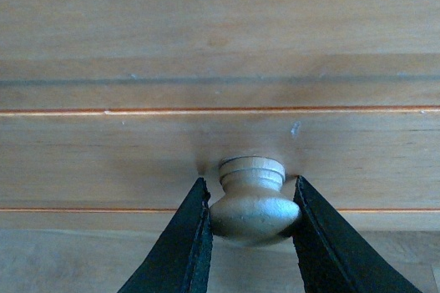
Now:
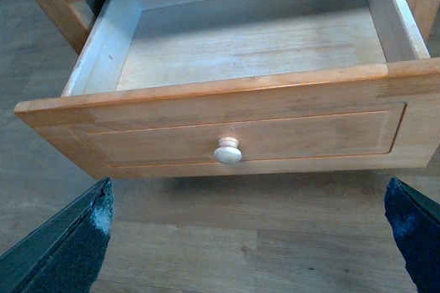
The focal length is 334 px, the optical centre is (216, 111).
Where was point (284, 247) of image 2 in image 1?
out of view
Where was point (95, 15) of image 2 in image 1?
out of view
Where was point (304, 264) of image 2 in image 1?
out of view
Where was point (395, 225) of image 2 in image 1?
on the gripper
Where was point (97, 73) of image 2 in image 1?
out of view
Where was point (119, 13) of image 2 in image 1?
out of view
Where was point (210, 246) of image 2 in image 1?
out of view
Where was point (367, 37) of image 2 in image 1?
out of view
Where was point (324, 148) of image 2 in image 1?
out of view
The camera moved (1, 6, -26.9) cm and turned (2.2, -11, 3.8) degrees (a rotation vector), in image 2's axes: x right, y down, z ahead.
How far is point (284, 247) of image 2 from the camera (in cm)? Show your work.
Same point in image 1: out of view, so can't triangulate
Estimated depth: about 56.0 cm
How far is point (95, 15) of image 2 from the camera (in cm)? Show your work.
Same point in image 1: out of view, so can't triangulate
Estimated depth: about 43.8 cm
